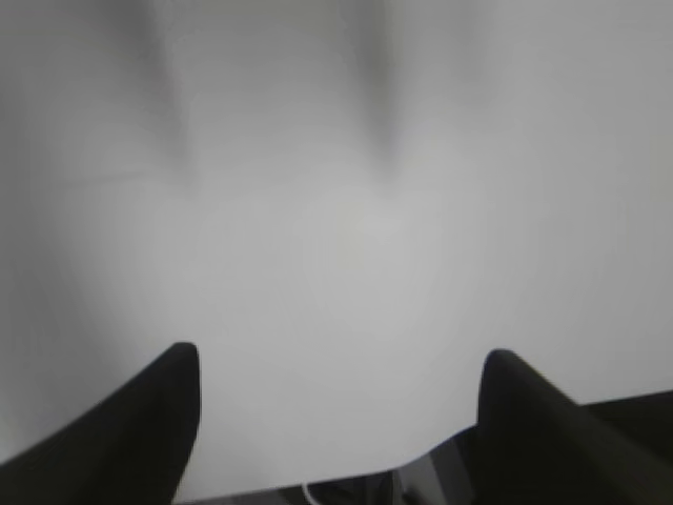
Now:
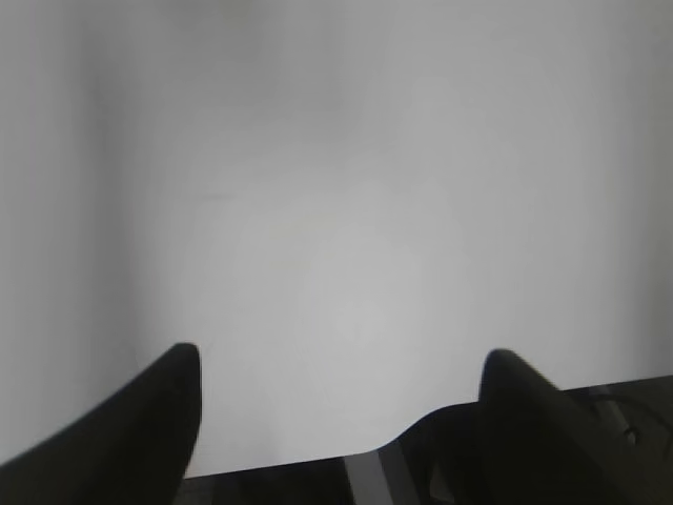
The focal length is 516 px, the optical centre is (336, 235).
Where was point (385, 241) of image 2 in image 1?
[375, 240]
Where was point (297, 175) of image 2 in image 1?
[227, 153]
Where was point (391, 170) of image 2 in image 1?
[378, 135]
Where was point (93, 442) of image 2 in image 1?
on the gripper
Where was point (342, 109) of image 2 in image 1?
[289, 39]
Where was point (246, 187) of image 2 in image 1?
[149, 179]
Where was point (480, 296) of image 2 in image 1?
[515, 302]
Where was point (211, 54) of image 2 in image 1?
out of view
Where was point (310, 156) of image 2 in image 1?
[246, 121]
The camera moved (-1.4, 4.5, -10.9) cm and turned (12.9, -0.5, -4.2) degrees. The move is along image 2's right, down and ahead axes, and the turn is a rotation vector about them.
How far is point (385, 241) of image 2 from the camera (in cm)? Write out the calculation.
Match in image 1: (375, 240)
Lens distortion: small
With the camera's turn undone = (375, 240) rotated by (-12.9, 0.5, 4.2) degrees = (376, 362)
Disparity in y = 362 - 241 = 121 px
Pixels from centre = 362 - 235 = 127 px
Depth = (focal length * move down - pixels from centre * move ahead) / disparity = (516 * 4.5 - 127 * (-10.9)) / 121 = (2322 - (-1384.3)) / 121 = 3706.3 / 121 = 30.6 cm
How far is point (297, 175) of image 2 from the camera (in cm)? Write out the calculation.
Match in image 1: (227, 153)
Lens distortion: small
With the camera's turn undone = (227, 153) rotated by (-12.9, 0.5, 4.2) degrees = (235, 262)
Disparity in y = 262 - 175 = 87 px
Pixels from centre = 262 - 235 = 27 px
Depth = (focal length * move down - pixels from centre * move ahead) / disparity = (516 * 4.5 - 27 * (-10.9)) / 87 = (2322 - (-294.3)) / 87 = 2616.3 / 87 = 30.1 cm
